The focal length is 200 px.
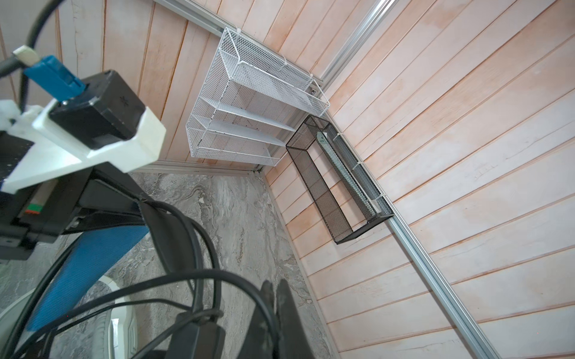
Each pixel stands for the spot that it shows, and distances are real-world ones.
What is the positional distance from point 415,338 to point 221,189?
691mm

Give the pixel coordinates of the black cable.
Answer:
[174,275]

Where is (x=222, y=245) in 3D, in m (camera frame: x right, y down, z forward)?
(-0.157, 0.202, 0.618)

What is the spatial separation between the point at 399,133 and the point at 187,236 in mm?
591

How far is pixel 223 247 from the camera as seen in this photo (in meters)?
0.62

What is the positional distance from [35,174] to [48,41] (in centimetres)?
47.8

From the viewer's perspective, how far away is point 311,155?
30.29 inches

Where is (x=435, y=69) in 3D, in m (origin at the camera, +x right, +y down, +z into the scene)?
(0.406, -0.248, 0.501)

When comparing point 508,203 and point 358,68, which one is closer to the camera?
point 508,203

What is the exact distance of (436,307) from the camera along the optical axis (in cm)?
48.6

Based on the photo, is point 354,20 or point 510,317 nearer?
point 510,317

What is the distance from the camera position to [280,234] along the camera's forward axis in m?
0.78

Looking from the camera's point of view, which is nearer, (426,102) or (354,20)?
(426,102)

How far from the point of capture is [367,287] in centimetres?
60.2

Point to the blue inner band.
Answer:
(90, 251)

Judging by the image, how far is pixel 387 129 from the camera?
0.58 meters

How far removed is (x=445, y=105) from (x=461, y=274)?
37.1 centimetres

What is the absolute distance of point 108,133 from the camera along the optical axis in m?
0.11

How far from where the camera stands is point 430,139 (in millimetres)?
505
